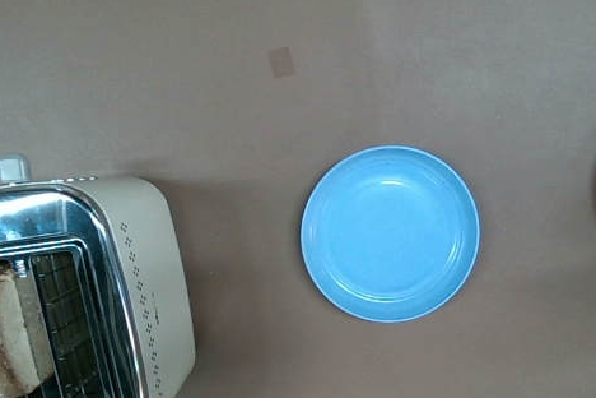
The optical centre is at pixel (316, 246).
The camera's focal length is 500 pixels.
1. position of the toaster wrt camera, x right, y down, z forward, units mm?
[-178, -5, 392]
